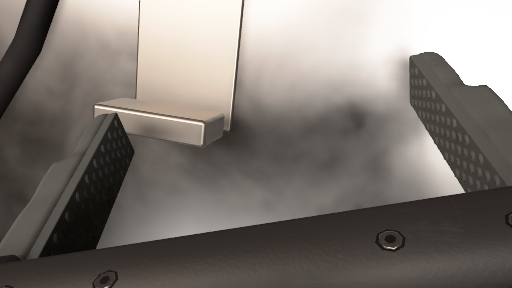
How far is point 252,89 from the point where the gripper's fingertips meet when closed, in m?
0.047

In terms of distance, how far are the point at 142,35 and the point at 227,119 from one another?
0.060 metres

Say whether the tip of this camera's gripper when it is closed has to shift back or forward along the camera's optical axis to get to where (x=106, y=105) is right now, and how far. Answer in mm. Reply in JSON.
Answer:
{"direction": "forward", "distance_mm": 22}

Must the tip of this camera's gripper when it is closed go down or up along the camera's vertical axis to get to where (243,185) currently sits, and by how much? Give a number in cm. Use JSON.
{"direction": "down", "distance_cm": 3.6}

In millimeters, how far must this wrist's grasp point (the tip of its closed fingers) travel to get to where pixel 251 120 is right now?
48

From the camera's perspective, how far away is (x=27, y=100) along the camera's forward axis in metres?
0.242

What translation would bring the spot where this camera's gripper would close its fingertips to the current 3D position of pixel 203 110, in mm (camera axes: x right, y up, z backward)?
(-27, 1, -34)

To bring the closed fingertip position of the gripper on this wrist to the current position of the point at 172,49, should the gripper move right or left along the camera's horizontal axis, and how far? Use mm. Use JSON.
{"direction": "left", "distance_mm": 44}

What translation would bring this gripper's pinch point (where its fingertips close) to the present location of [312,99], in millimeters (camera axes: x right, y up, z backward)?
(25, 7, -39)

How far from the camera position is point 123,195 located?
240 millimetres

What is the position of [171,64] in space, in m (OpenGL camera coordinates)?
(-0.042, 0.040, -0.213)

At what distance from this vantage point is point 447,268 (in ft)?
0.210

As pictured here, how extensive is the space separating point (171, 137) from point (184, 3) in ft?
0.228

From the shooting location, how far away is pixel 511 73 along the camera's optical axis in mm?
180

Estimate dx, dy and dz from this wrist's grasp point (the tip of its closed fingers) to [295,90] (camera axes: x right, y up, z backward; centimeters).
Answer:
(1.7, 1.1, -4.0)

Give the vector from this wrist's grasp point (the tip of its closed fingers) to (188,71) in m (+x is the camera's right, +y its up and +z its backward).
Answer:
(-0.036, 0.022, -0.048)

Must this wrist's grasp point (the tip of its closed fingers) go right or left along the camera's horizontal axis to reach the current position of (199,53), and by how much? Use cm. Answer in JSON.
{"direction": "left", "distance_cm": 3.0}

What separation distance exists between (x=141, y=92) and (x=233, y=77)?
0.051 meters

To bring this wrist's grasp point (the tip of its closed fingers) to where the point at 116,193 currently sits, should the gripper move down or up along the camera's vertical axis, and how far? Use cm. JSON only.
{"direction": "down", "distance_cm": 3.2}

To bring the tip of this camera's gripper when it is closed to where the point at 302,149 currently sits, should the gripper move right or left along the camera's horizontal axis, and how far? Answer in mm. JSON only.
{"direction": "right", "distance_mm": 20}
